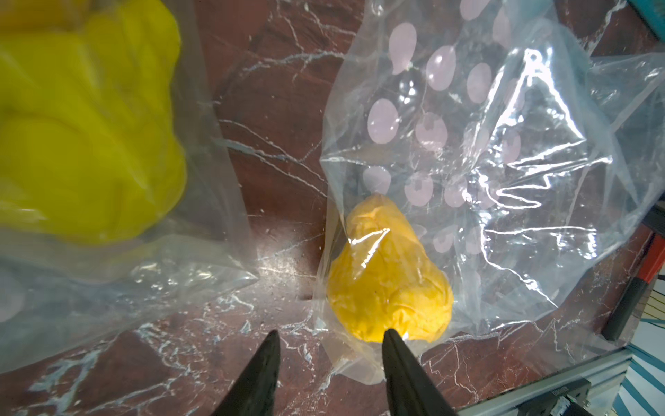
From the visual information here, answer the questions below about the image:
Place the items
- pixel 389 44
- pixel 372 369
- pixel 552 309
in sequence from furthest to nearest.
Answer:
pixel 552 309
pixel 372 369
pixel 389 44

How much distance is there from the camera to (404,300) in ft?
0.398

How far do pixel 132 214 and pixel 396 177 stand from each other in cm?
14.5

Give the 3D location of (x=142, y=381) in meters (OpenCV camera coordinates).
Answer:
(-0.108, 0.093, 0.132)

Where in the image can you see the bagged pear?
[388,277]

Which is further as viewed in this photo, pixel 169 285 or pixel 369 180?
pixel 369 180

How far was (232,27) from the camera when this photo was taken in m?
0.113

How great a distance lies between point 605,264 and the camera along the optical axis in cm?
34.8

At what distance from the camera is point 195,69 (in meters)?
0.111

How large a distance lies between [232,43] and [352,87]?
0.068 meters

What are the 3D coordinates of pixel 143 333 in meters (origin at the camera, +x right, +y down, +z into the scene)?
(-0.103, 0.065, 0.127)

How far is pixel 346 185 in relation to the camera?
0.154m

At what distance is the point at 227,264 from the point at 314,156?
0.258 ft

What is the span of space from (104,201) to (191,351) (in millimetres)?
111

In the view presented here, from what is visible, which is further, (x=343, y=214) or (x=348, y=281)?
(x=343, y=214)

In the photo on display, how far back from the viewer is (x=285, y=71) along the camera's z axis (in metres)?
0.126

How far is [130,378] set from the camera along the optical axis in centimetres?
12.9

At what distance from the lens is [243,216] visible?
13.4 cm
